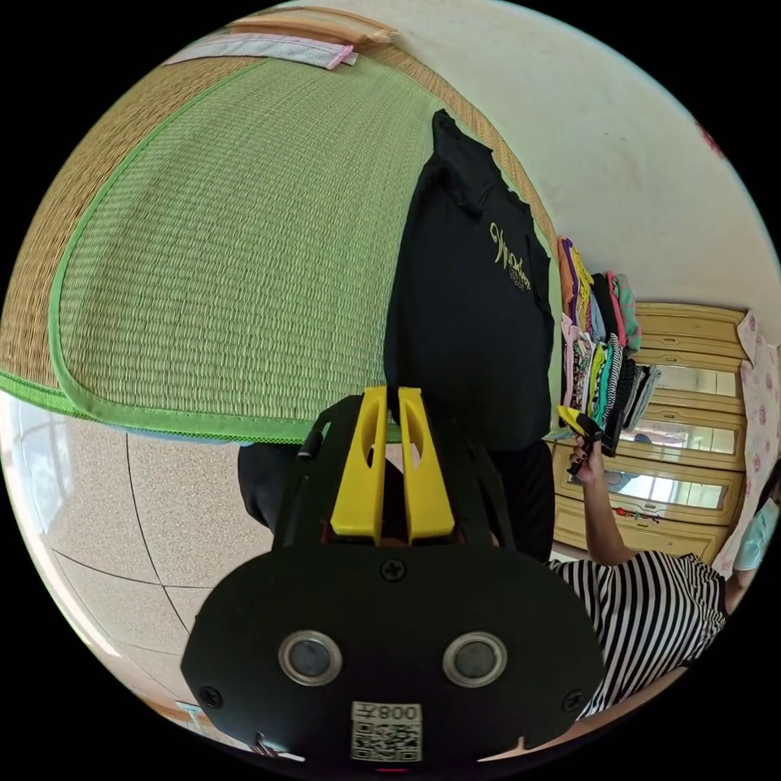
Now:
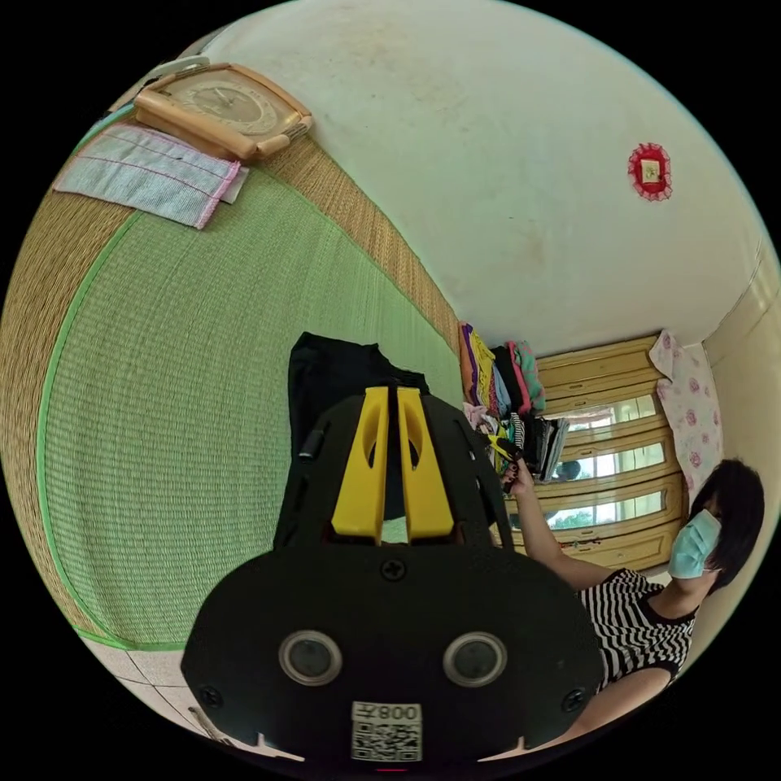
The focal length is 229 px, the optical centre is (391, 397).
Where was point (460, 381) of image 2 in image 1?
[560, 291]
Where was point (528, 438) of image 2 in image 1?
[620, 375]
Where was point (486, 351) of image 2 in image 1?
[585, 272]
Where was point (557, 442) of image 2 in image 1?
[646, 391]
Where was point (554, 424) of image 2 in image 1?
[646, 370]
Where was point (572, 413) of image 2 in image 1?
[662, 367]
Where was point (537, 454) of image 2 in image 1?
[626, 397]
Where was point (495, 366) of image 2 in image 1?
[592, 293]
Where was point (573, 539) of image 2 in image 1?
[637, 510]
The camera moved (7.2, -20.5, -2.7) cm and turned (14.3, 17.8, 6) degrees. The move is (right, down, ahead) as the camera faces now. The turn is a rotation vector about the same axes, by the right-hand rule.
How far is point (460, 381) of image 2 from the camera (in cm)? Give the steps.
In image 1: (560, 291)
Lens distortion: too large to triangulate
Estimated depth ~ 105.7 cm
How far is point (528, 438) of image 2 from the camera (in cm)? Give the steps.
In image 1: (620, 375)
Lens distortion: too large to triangulate
Estimated depth ~ 120.5 cm
